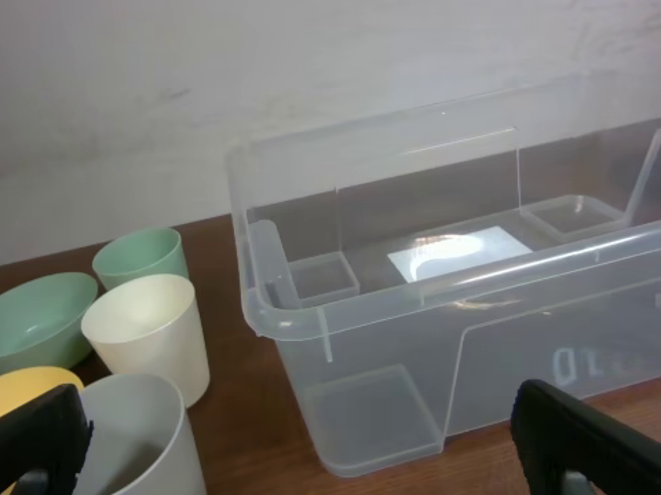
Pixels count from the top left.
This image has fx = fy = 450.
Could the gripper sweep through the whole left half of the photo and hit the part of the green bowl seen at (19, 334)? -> yes
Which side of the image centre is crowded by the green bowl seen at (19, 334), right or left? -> left
